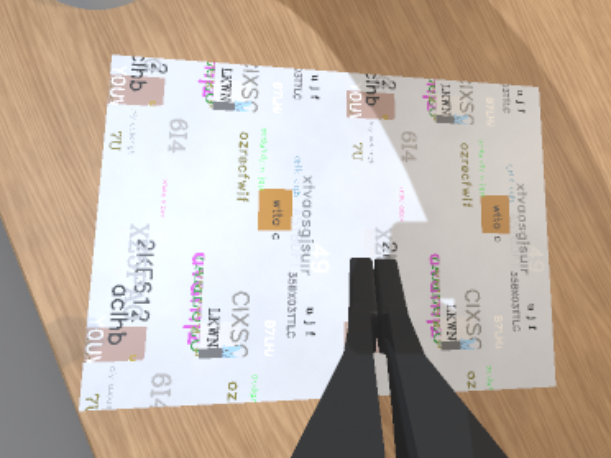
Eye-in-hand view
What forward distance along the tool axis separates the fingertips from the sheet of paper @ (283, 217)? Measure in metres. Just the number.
0.125
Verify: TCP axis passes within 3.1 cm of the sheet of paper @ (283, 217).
No
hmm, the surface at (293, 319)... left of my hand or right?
left
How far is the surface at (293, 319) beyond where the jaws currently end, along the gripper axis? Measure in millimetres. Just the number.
103
